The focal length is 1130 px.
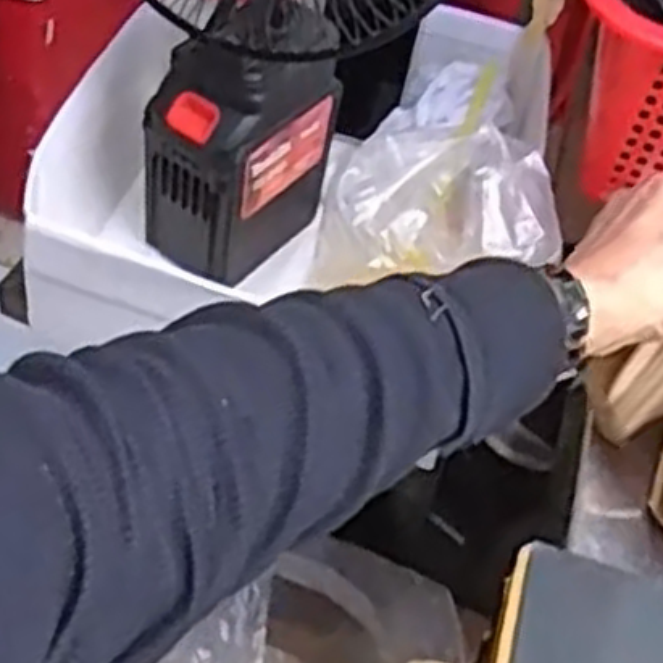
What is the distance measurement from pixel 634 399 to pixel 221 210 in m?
0.271

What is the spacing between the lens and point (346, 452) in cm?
37.6

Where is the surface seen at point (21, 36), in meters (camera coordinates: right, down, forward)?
(-0.389, -0.370, 1.366)

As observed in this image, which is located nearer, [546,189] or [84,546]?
[84,546]

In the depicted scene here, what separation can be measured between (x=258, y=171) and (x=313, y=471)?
344 millimetres

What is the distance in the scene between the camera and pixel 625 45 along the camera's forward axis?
0.602 meters

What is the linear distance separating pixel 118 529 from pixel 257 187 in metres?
0.424

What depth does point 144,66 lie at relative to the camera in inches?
30.14

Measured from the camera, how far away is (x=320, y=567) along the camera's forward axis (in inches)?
30.63

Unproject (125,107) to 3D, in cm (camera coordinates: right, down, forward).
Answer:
(-14.4, -15.6, 76.8)

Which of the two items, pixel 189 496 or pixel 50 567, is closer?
pixel 50 567

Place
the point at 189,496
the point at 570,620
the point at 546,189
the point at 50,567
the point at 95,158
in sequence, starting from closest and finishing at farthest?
the point at 50,567
the point at 189,496
the point at 570,620
the point at 546,189
the point at 95,158

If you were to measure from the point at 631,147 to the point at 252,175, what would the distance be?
22.0cm

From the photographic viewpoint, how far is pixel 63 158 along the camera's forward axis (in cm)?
69.1

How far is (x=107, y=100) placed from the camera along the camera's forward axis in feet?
2.454

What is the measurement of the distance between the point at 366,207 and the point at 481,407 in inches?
7.04

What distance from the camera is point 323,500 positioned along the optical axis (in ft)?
1.233

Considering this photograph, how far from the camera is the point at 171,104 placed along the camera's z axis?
654mm

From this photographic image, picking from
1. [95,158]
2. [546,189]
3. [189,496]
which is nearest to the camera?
[189,496]

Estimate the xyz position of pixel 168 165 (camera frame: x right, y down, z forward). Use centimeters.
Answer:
(-10.0, -10.2, 68.2)

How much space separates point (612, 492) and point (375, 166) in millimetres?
211

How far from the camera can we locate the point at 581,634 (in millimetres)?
411
